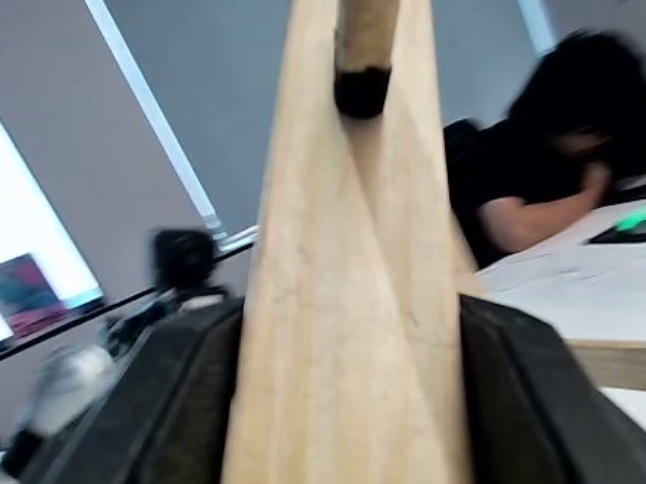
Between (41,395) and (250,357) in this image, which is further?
(41,395)

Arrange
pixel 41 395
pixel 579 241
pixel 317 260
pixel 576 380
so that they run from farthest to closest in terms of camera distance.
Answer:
pixel 579 241 > pixel 41 395 > pixel 317 260 > pixel 576 380

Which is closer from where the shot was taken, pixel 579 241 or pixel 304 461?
pixel 304 461

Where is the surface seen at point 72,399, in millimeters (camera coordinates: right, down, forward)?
(-179, 113, 314)

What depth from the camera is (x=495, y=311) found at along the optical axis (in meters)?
0.077

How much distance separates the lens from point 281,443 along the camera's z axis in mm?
65

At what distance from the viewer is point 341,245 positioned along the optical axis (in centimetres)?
8.1

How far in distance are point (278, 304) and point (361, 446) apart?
1.08 inches

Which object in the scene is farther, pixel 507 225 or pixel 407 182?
pixel 507 225

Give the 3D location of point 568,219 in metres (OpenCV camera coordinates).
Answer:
(0.529, -0.048, 0.957)

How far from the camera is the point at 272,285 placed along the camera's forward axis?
79mm

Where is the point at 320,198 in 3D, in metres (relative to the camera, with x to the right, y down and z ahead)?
(0.000, -0.008, 0.085)

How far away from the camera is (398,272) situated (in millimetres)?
80

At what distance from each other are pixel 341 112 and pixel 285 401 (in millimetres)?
57

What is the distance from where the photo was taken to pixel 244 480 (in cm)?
6.3

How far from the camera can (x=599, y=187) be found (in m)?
1.012

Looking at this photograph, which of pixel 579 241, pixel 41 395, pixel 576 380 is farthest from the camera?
pixel 579 241

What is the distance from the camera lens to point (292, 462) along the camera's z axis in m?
0.064

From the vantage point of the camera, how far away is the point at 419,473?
64 mm

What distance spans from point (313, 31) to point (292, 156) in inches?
1.29

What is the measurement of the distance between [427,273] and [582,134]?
1058mm
